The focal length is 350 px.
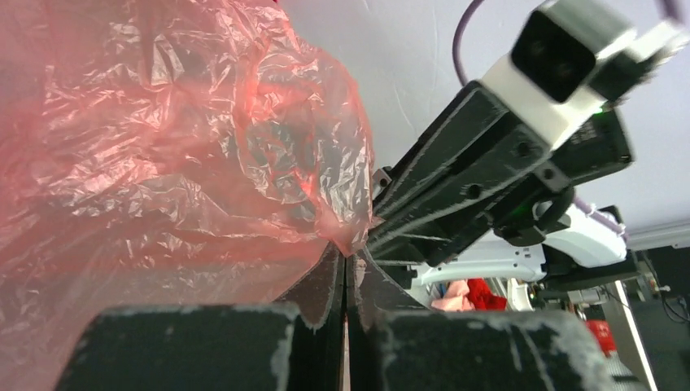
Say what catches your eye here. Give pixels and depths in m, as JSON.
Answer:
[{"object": "bag", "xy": [163, 147], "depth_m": 0.148}]

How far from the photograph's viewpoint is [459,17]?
2.067ft

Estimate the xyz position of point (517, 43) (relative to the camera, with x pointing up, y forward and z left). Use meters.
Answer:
(0.084, 0.191, -0.091)

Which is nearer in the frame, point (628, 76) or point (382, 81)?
point (628, 76)

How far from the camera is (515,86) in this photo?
0.642 ft

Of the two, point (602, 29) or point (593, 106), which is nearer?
point (602, 29)

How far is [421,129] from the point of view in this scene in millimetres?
753

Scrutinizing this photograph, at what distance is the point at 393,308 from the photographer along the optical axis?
0.241 ft

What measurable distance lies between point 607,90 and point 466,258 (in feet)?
1.217

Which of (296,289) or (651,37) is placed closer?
(296,289)

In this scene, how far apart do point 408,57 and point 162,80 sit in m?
0.618

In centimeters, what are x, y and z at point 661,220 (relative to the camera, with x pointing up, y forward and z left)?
(-4.9, 72.2, -64.4)

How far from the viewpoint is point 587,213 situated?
0.395m

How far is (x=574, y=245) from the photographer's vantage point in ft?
1.382

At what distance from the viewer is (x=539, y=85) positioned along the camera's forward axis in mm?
191

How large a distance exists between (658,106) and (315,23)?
2.157ft

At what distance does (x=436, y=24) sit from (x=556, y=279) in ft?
1.580

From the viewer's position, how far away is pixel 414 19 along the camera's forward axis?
657 mm
